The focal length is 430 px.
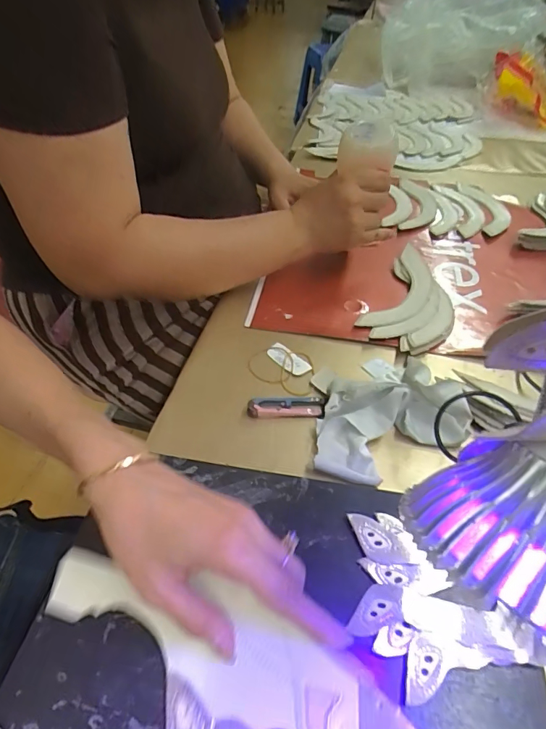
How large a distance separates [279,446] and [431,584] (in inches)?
6.19

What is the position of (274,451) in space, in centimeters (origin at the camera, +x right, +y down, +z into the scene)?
(0.1, 7.6, 37.7)

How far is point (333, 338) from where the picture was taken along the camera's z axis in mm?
471

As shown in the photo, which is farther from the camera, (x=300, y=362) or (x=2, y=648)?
(x=300, y=362)

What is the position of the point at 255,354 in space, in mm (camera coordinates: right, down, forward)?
(-19, -10, 454)

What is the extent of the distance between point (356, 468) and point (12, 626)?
0.962 ft

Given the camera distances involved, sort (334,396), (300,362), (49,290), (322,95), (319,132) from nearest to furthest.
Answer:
(334,396) → (300,362) → (49,290) → (319,132) → (322,95)

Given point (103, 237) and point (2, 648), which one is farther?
point (103, 237)

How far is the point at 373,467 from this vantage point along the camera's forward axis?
1.177 ft

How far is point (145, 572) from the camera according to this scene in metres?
0.23

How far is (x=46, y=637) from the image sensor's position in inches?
10.20

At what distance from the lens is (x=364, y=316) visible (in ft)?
1.61

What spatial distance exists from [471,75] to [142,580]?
1.35 m

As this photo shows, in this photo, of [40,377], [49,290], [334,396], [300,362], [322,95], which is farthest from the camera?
[322,95]

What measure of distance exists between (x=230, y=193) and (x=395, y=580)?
1.668 feet

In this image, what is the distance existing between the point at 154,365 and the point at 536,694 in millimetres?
476

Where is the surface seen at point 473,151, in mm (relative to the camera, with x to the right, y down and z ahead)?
(377, -399, 808)

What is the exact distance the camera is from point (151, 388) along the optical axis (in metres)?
0.57

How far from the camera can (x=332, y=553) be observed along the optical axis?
11.66 inches

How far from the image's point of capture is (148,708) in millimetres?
239

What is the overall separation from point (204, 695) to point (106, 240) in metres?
0.37

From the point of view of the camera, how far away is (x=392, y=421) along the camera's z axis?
0.38m
